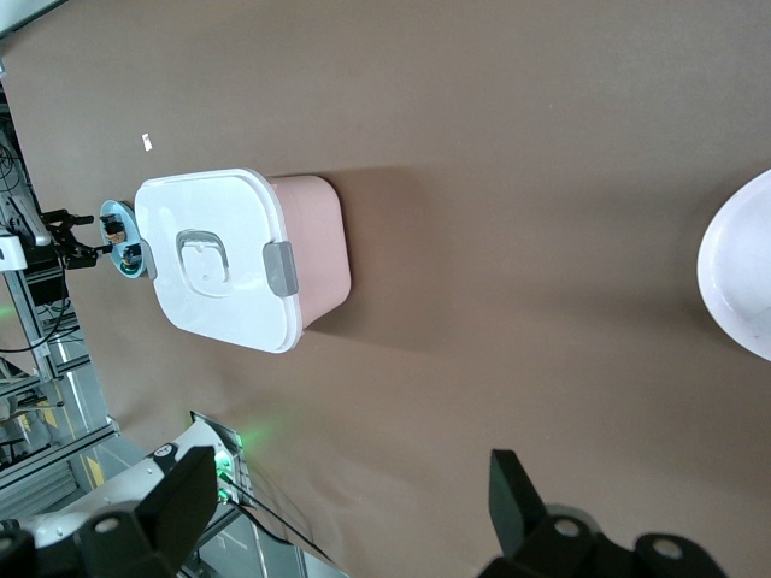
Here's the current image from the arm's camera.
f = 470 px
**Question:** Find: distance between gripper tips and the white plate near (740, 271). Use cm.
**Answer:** 41.1 cm away.

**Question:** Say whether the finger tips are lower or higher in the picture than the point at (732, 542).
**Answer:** In the picture, the finger tips appear higher than the point at (732, 542).

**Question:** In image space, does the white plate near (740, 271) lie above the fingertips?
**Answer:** Yes.

